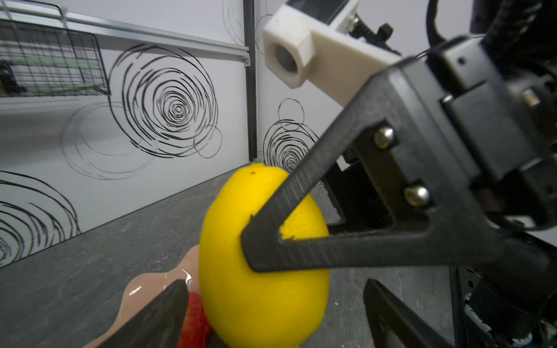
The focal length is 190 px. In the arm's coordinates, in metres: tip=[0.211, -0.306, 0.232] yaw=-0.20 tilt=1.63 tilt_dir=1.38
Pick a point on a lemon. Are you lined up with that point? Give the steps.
Lemon: pixel (264, 302)
Spot straight below the gripper: (275, 289)
Error right in the picture ~ -0.004 m
Error up in the picture ~ -0.013 m
Picture right, in the arm's axes = (cos(yaw), sin(yaw)) = (cos(-0.20), sin(-0.20)) = (0.980, -0.199)
Picture up, in the arm's axes = (-sin(yaw), cos(yaw)) = (0.199, 0.980)
Move = error right * picture right + error up * picture up = -0.004 * (0.980, -0.199) + (-0.013) * (0.199, 0.980) = (-0.007, -0.012) m
Target = tip + move = (0.211, -0.306) + (-0.007, -0.012) = (0.204, -0.318) m
Length of the move = sqrt((-0.007)**2 + (-0.012)**2) = 0.014 m
Lined up (within 0.02 m)? 0.014 < 0.02, so yes
